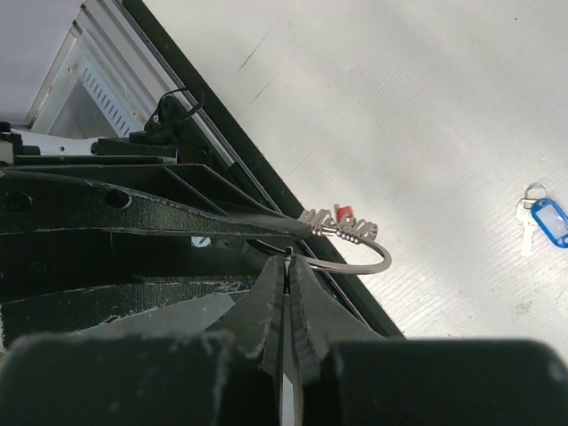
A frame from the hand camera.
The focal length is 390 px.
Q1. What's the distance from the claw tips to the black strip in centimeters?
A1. 32.1 cm.

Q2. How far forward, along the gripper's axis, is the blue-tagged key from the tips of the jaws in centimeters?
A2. 13.1 cm.

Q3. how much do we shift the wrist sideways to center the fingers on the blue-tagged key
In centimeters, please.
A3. 23.7 cm right.

